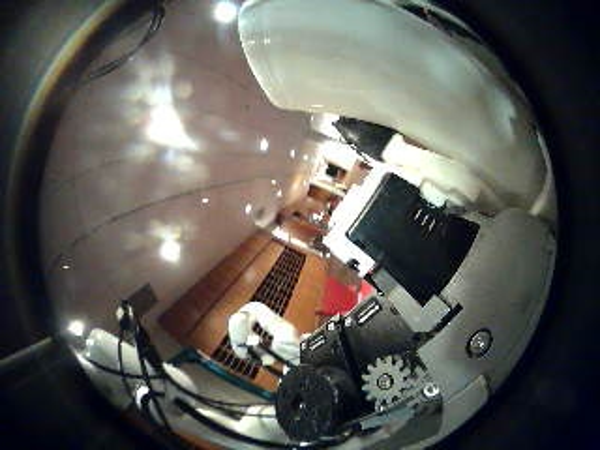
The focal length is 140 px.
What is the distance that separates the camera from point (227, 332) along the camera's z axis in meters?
2.17

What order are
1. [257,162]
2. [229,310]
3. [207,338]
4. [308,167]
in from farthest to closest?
[308,167] → [257,162] → [229,310] → [207,338]

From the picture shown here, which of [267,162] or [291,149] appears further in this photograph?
[291,149]

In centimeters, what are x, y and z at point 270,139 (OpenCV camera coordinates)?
(-68.8, -207.8, 330.3)

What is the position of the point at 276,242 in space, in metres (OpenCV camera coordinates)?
(-0.774, 0.788, 5.104)

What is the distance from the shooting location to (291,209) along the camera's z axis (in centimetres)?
689.0

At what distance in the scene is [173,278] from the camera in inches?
79.92

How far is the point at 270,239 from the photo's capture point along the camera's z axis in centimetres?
511.6

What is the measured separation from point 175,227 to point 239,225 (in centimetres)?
196.0

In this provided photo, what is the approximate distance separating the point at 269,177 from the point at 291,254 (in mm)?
2664

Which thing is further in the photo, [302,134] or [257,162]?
[302,134]

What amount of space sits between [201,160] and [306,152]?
493.3 centimetres

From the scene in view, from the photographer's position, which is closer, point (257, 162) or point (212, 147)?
point (212, 147)

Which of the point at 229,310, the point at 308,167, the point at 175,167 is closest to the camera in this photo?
the point at 175,167

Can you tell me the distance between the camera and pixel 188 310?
2.14 metres

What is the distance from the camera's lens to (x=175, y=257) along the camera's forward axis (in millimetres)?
2001

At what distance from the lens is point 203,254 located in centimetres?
274.2

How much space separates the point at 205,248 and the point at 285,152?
360.9 cm

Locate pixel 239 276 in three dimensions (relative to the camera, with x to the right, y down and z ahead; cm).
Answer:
(-156.0, 147.2, 347.4)

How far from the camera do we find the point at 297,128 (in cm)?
417.0

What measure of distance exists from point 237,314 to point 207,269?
3364 millimetres

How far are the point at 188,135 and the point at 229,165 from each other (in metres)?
1.08

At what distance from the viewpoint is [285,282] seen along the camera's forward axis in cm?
382.9
